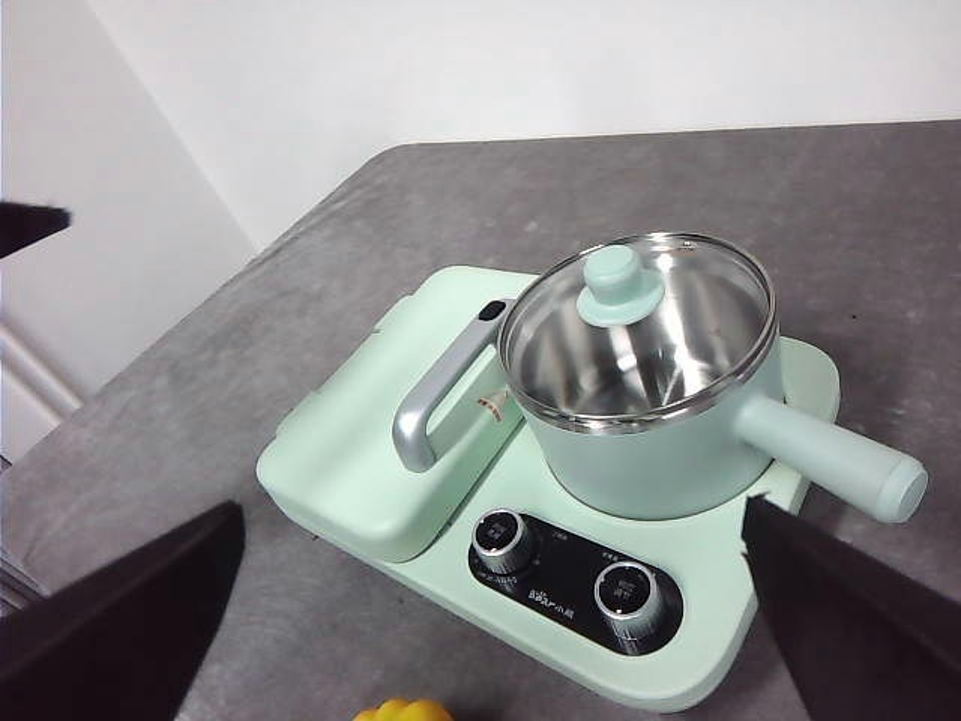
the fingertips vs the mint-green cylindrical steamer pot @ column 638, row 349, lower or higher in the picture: lower
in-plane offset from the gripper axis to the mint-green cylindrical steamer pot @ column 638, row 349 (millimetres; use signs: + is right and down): (82, 60)
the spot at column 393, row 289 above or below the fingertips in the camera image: above
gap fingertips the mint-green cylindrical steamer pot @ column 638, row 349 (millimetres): 270
